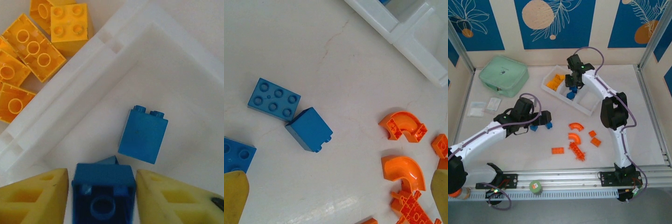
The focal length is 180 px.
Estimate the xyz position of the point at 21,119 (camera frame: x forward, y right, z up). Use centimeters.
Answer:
(11.3, -5.8, -0.5)

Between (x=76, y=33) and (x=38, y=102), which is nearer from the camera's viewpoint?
(x=38, y=102)

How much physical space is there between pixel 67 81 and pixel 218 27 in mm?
164

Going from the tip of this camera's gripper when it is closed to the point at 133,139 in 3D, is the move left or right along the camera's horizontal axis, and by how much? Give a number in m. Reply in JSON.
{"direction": "right", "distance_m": 0.023}

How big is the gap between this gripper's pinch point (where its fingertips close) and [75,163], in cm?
10.0

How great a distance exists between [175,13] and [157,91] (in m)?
0.081

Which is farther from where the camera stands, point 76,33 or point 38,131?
point 76,33

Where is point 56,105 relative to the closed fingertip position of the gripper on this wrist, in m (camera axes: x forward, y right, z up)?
(0.019, -0.030, 0.038)

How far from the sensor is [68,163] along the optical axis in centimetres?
18.7

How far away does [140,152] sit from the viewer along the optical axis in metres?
0.153

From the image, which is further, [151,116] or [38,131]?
[151,116]

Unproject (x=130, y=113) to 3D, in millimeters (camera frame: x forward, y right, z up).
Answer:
(155, 16, -1)

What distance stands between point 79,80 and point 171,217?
0.085 meters

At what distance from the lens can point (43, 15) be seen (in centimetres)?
17.3

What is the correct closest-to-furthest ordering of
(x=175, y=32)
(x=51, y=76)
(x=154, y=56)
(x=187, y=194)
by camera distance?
1. (x=187, y=194)
2. (x=175, y=32)
3. (x=154, y=56)
4. (x=51, y=76)

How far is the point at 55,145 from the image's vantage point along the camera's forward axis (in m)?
0.186

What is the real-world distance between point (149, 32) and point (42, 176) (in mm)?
100

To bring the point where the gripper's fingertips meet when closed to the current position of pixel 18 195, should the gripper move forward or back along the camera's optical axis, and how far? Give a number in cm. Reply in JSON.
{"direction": "back", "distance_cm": 2.5}

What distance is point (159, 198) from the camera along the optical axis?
0.065m

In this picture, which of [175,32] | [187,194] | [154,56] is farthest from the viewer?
[154,56]

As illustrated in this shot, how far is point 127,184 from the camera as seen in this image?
84mm

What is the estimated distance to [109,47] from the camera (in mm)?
112

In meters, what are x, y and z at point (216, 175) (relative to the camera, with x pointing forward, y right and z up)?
(0.180, 0.100, -0.060)

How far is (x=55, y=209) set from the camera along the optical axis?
69 millimetres

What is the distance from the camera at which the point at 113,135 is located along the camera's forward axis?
0.185 metres

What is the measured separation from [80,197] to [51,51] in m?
0.138

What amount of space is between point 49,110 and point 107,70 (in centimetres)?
4.4
